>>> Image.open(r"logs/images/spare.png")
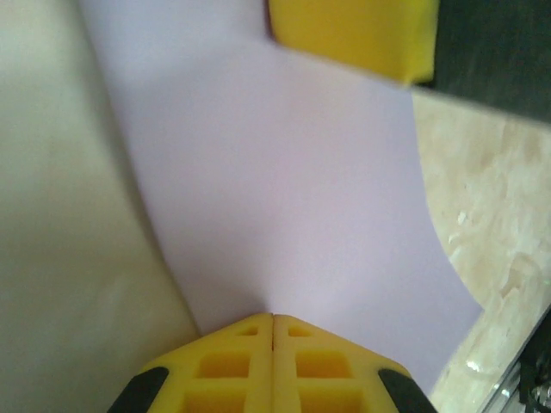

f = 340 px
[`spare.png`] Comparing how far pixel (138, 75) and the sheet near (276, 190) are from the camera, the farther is the sheet near (276, 190).
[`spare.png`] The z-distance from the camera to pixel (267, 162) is 3 inches.
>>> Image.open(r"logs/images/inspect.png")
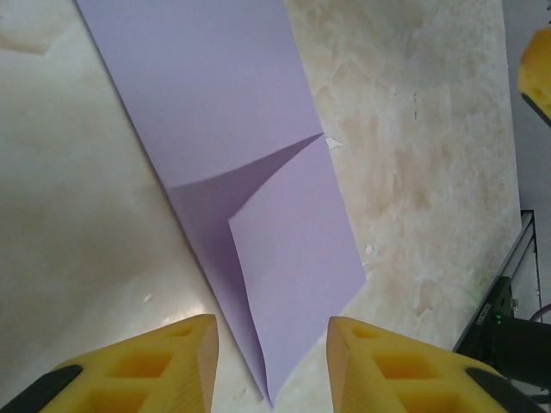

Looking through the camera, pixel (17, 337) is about 4 inches away.
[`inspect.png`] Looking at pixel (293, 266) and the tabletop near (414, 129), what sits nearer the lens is pixel (293, 266).
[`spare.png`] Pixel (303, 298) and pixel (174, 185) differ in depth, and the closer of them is pixel (174, 185).
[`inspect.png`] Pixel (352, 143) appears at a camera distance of 8 inches.
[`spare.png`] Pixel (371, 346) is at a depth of 5 inches.
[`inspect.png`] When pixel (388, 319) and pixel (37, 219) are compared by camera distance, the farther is pixel (388, 319).
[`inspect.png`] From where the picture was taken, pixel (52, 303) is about 4 inches away.
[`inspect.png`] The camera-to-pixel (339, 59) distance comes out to 8 inches.
